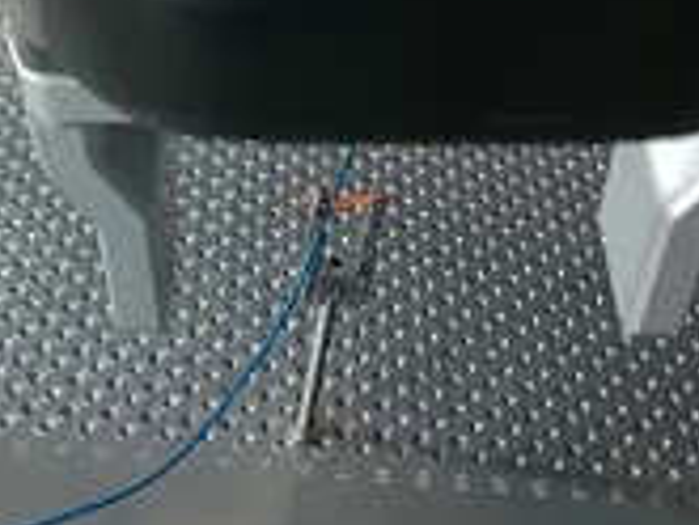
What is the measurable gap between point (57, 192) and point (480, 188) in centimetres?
26.2

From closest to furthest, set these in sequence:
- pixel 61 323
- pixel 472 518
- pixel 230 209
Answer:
pixel 472 518, pixel 61 323, pixel 230 209

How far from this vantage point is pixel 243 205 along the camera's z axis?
2.528 feet

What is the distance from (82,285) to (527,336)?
0.250 meters

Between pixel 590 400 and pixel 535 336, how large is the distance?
50 millimetres

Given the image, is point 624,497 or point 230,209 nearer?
point 624,497

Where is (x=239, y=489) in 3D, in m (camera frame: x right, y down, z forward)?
(-0.054, 0.111, 0.628)

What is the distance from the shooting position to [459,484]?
64.8cm

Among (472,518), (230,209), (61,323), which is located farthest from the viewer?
(230,209)

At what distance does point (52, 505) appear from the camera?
607 millimetres

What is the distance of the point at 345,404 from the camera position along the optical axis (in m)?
0.675

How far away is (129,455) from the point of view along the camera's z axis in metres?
0.632

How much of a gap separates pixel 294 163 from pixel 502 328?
0.569ft

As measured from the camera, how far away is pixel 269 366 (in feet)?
2.250

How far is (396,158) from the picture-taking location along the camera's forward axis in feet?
2.696

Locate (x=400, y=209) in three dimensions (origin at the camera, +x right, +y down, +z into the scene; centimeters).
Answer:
(3.1, -3.2, 78.8)

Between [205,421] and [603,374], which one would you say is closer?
[205,421]

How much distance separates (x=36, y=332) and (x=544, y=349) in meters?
0.279

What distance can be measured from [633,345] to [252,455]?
0.233m

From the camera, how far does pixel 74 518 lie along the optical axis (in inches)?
23.75

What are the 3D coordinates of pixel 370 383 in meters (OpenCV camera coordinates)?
(0.011, 0.064, 0.686)

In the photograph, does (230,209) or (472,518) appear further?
(230,209)

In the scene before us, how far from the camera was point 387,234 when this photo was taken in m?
0.770
